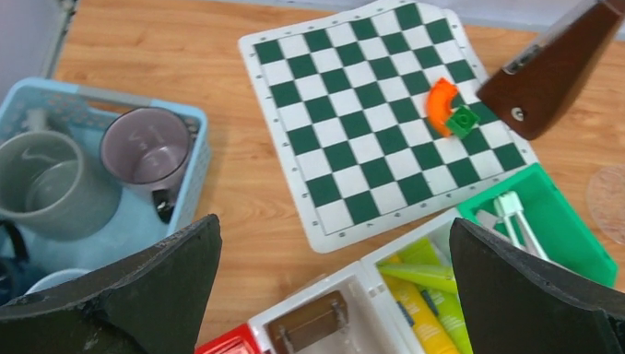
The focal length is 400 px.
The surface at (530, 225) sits 47.1 cm from the camera.
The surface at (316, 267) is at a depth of 46.6 cm.
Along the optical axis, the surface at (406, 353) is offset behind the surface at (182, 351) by 24.9 cm.
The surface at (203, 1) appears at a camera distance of 60.7 cm.
